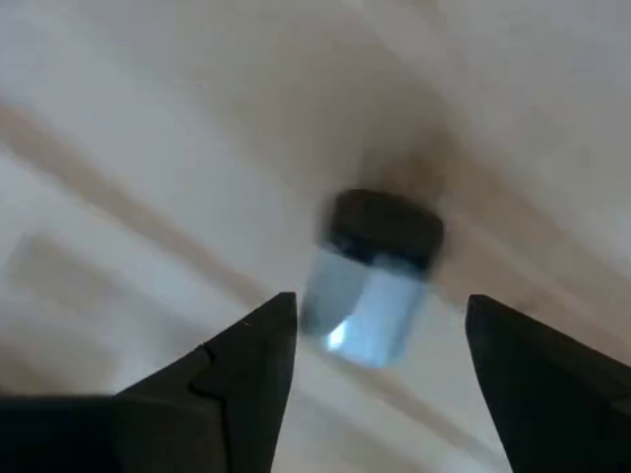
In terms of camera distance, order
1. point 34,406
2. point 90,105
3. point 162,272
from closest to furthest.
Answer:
1. point 34,406
2. point 90,105
3. point 162,272

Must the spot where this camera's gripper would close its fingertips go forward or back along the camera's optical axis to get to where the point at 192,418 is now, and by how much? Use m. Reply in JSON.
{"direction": "back", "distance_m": 0.057}

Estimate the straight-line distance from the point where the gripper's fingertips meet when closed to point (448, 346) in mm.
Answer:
40

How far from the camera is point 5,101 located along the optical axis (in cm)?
12.1

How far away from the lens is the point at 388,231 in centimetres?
10.7

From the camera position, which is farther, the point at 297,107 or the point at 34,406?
the point at 297,107

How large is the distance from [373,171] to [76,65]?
0.269ft

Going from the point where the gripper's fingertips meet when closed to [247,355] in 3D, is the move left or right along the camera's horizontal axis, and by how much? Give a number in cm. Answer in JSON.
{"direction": "left", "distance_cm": 2.8}

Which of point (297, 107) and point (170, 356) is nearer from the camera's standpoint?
point (297, 107)

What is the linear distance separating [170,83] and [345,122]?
4.6cm

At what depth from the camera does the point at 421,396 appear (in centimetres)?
14.6

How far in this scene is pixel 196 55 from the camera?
108 mm

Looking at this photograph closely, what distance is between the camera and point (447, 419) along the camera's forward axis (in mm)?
148

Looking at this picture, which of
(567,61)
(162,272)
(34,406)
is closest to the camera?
(34,406)

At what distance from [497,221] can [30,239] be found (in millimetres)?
143

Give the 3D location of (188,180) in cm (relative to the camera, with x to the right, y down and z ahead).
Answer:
(-3.6, -1.6, 12.3)

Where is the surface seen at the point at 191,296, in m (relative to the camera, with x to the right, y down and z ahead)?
(-0.040, 0.019, 0.141)

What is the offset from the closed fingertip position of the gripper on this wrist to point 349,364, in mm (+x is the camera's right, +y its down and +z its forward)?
(-6, 24, 36)

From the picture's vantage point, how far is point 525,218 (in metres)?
0.113

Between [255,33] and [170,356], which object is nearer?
[255,33]

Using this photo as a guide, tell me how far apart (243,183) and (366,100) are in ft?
0.133

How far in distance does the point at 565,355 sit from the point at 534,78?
65 millimetres

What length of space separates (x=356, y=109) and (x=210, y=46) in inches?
1.54

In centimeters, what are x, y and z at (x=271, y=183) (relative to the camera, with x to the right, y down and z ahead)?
(-1.2, -1.5, 12.0)

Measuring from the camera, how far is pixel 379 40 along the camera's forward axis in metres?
0.100

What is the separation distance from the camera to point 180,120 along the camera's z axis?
11.6 centimetres

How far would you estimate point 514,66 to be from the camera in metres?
0.097
